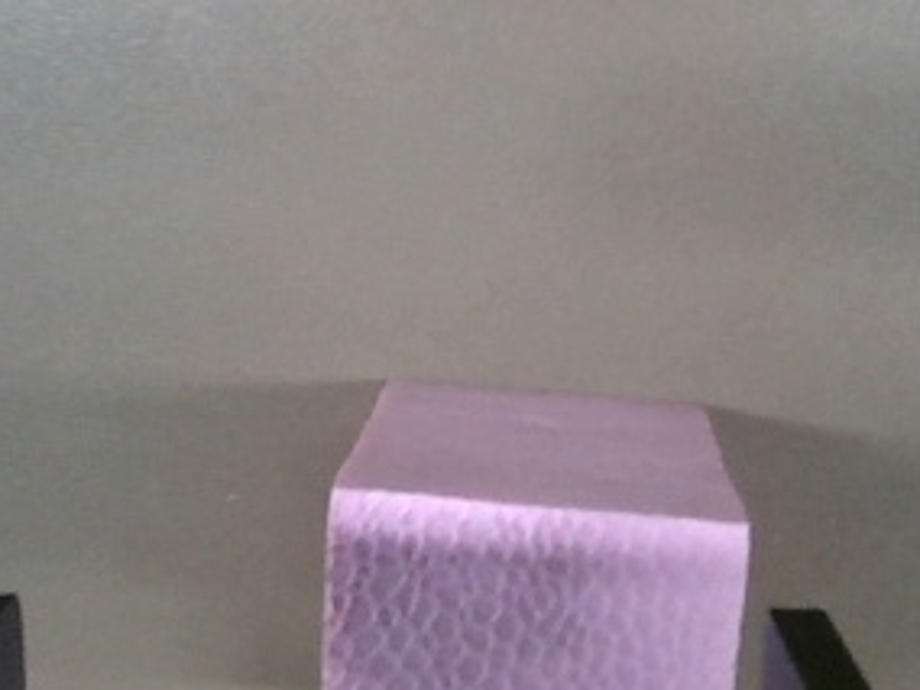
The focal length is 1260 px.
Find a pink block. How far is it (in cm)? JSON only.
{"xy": [536, 652], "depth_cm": 17.7}
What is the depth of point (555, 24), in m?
0.23
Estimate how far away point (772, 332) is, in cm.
23.1
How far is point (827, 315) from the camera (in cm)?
23.0
